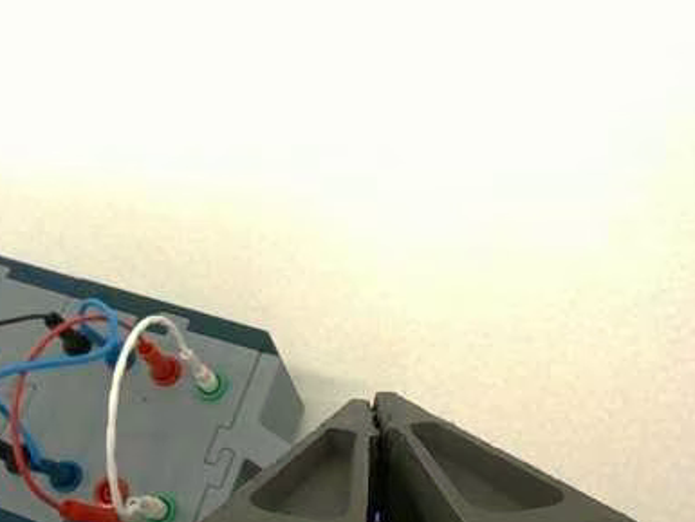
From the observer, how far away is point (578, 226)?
0.455 m

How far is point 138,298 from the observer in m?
0.359

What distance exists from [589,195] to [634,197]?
0.026 meters

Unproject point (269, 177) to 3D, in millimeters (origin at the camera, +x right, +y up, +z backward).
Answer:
(-50, 52, -489)

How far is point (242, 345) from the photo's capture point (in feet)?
1.135

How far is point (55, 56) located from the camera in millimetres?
556

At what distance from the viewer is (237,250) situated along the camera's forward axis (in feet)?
1.531

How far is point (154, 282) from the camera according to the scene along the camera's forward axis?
46.1cm

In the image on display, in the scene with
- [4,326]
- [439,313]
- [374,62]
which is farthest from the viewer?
[374,62]

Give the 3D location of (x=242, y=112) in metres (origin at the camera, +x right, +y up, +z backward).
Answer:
(-0.070, 0.099, -0.515)

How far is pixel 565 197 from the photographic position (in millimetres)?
464

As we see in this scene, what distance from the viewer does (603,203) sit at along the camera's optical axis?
46.0 centimetres

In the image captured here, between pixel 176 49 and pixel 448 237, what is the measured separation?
243 millimetres

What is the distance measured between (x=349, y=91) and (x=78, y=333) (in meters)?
0.256

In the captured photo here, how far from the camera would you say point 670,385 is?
1.333 feet

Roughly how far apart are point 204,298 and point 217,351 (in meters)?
0.113

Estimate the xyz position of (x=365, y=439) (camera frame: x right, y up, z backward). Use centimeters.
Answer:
(0.3, -2.7, -11.4)

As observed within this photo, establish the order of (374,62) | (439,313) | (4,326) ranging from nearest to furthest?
1. (4,326)
2. (439,313)
3. (374,62)

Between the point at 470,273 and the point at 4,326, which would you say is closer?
the point at 4,326

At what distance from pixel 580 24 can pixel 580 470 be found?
30.0 centimetres

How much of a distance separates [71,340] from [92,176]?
0.188 m

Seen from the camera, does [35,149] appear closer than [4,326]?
No
